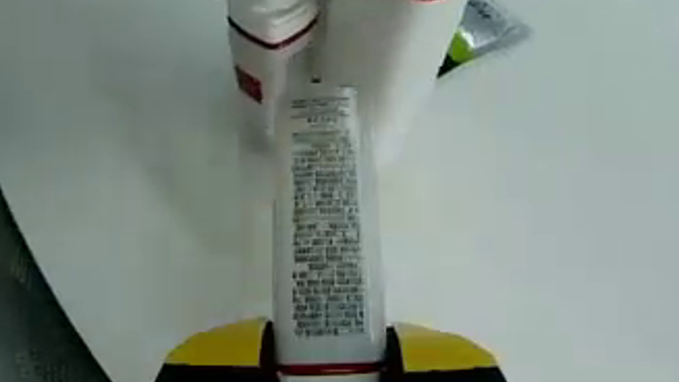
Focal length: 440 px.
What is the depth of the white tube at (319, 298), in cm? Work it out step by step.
True size ≈ 2.7 cm
Edge pixels: (274, 299), (380, 298)
Size in the image = √((380 - 274)² + (299 - 298)²) = 106 px
Distance = focal length · true size / size in the image = 440 · 2.7 / 106 = 11.2 cm
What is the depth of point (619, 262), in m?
0.210
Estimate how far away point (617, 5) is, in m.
0.362
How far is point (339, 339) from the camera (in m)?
0.100
